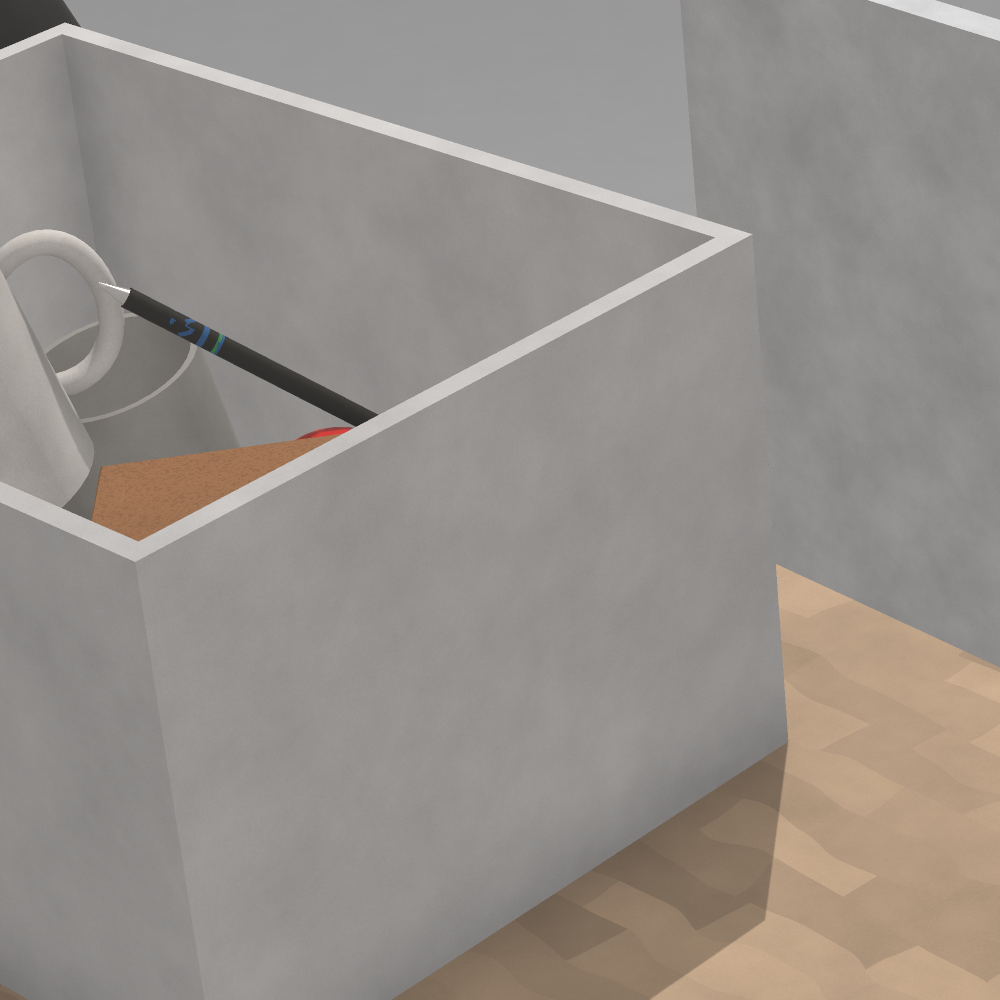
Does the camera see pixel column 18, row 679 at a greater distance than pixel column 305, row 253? no
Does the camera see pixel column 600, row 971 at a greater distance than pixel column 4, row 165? no
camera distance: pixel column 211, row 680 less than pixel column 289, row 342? yes
